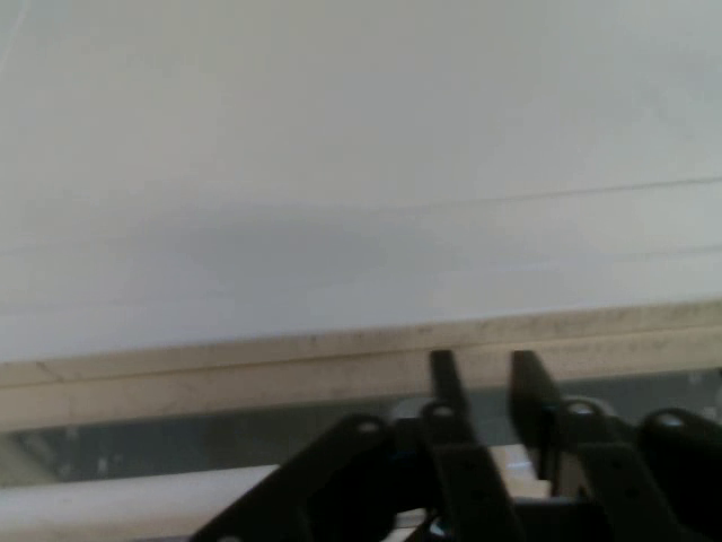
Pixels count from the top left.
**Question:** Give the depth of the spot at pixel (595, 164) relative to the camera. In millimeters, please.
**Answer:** Approximately 290 mm.

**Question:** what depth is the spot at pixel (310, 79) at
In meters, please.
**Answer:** Maybe 0.336 m.

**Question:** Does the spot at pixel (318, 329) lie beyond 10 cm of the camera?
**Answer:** yes

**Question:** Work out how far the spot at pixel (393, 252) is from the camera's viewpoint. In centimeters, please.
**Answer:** Somewhere near 27.0 cm.

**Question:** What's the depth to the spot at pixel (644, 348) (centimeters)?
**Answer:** Looks like 26.7 cm.

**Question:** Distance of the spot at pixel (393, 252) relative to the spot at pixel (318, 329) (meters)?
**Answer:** I'd say 0.045 m.

